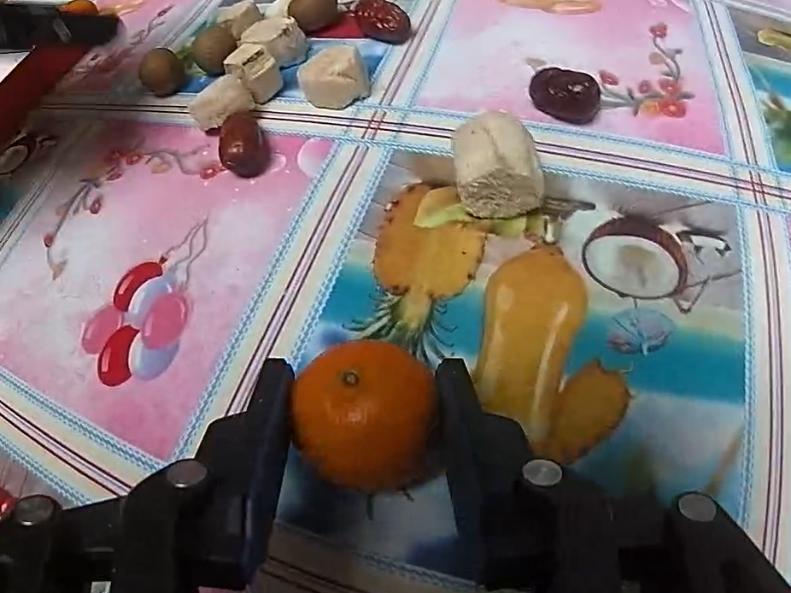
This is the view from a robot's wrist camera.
(1) If detections are sorted by top-left-origin y in descending order, which comes first, the orange seen at column 362, row 413 or the dark date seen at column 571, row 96?
Solution: The orange
(2) To set a cup down right next to the dark date, which side of the image should it go on, left or right?
Solution: Right
(3) For someone facing the camera, would it be right to tell them the orange seen at column 362, row 413 is on their right compared to the dark date?
Solution: Yes
(4) If both were the same real size, which would look bigger in the photo: the orange seen at column 362, row 413 or the dark date?
Solution: The orange
(5) For which would a laser rangefinder at the camera measure a shorter light flight time: the dark date or the orange seen at column 362, row 413?
Solution: The orange
